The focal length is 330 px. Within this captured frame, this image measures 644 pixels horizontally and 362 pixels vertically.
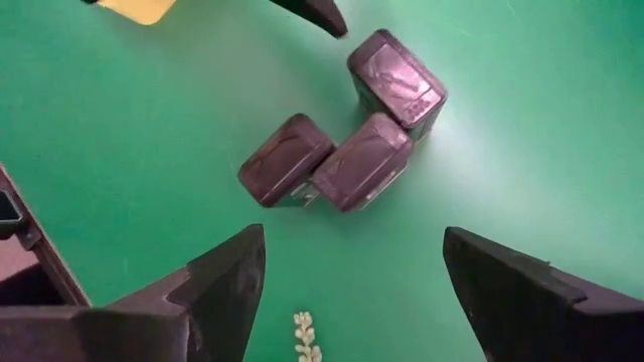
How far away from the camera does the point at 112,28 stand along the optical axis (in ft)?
1.069

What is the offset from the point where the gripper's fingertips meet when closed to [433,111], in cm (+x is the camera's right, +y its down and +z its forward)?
(5.1, -5.9, 7.6)

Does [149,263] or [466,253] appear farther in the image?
[149,263]

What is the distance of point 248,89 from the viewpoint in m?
0.292

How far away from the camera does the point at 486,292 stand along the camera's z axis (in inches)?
3.28

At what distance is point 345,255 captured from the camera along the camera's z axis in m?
0.267

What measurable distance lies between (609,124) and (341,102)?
7.77 inches

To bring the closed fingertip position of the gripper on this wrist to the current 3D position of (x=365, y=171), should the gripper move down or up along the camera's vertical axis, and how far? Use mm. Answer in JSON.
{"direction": "up", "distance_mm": 25}

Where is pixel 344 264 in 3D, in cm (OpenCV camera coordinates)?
(1.7, 6.7, 26.7)

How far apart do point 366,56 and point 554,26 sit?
16.5 cm

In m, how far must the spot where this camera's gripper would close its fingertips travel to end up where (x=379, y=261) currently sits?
0.162

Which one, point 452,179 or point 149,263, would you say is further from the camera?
point 149,263

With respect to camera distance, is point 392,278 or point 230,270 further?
point 392,278

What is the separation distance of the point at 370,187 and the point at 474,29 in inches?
6.64

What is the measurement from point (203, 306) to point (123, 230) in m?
0.301

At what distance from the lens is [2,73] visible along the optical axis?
0.352 m

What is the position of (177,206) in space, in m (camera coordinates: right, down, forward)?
(-0.135, 0.022, 0.301)

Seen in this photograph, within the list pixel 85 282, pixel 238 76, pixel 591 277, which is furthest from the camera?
pixel 85 282

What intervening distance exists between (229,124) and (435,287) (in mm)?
221

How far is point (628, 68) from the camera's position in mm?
233

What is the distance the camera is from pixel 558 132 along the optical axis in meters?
0.240

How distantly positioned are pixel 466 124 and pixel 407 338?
0.174 metres

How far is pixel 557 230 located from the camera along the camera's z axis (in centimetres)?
23.7

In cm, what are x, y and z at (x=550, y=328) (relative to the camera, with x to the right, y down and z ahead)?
(4.4, 2.8, 6.3)

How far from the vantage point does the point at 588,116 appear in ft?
0.777

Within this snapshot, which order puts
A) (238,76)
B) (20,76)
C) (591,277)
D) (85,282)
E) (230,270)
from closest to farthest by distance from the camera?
(230,270), (591,277), (238,76), (85,282), (20,76)

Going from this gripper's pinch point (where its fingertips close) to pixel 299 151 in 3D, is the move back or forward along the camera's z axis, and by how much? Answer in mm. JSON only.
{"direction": "forward", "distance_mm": 86}
